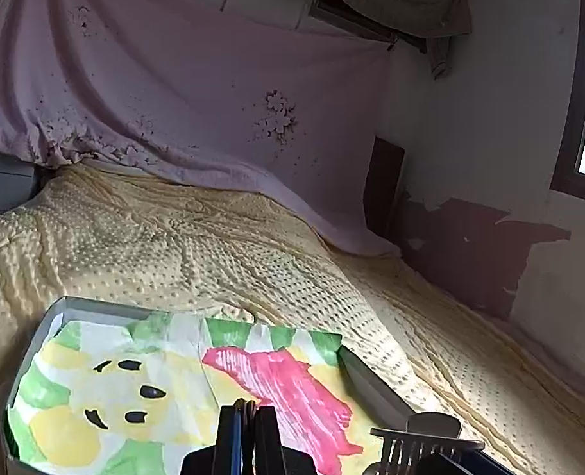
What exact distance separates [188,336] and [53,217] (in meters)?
0.466

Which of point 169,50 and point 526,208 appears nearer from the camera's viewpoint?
point 526,208

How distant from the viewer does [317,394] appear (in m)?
0.404

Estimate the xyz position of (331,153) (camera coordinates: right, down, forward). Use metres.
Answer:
(0.178, -0.377, 1.732)

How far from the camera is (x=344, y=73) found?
1721 mm

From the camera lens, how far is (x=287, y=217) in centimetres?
127.8

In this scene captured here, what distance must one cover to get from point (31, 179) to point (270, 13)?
122.6 centimetres

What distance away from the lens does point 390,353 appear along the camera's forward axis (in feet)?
1.948

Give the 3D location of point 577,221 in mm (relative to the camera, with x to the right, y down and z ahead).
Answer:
(864, -99, 972)

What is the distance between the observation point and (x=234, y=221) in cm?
110.0

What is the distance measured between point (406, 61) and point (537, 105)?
2.560 ft

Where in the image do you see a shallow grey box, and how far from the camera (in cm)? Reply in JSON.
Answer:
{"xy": [24, 474], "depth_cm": 13.8}

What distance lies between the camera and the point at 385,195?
1.852 meters

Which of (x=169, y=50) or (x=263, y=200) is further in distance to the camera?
(x=169, y=50)

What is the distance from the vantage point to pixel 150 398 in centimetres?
28.9

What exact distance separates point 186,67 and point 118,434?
1.532 m

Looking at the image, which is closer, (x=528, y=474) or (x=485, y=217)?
(x=528, y=474)

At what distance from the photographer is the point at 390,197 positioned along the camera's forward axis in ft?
6.121
